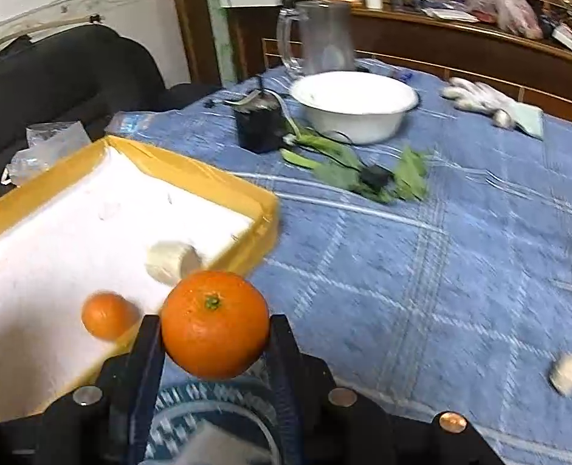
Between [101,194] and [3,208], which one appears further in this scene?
[101,194]

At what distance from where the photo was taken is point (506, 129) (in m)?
0.446

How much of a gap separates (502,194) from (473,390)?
0.221 m

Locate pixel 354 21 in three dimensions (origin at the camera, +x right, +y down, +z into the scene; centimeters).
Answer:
(19.7, -53.1, 84.2)

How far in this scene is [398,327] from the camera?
23.5 centimetres

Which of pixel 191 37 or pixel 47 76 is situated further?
pixel 191 37

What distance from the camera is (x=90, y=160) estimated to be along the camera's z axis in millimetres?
361

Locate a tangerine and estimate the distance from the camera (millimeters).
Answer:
(214, 323), 100 millimeters

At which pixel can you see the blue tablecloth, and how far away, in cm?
[459, 208], 31.8 cm

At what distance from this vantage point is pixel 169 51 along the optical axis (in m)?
1.421

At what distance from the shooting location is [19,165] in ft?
1.869

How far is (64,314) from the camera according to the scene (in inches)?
9.39

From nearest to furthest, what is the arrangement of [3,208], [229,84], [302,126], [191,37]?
[3,208] < [302,126] < [191,37] < [229,84]

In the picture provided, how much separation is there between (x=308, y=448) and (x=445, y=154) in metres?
0.402

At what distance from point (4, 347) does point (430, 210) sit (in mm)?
366

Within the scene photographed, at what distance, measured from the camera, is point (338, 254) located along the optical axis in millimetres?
289

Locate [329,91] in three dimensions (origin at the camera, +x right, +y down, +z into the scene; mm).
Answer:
(62, -181, 463)

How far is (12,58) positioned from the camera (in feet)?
2.617

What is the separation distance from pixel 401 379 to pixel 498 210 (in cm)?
20.5
